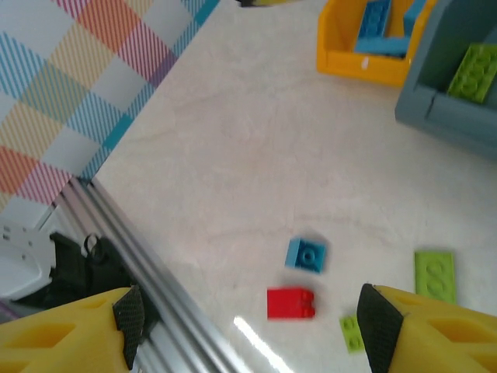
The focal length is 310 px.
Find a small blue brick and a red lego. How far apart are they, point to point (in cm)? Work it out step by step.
Small blue brick: at (306, 254), depth ≈ 33.4 cm
Red lego: at (287, 302), depth ≈ 30.9 cm
Offset in the image plane ≈ 5.0 cm
Depth offset = 33.4 - 30.9 = 2.5 cm
Distance = √(offset in the image plane² + depth offset²) = √(5.0² + 2.5²) = 5.6 cm
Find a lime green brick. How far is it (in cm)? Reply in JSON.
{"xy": [433, 266], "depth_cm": 27.7}
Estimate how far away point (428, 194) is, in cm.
30.9
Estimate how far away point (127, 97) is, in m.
0.663
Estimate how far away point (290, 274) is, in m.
0.350
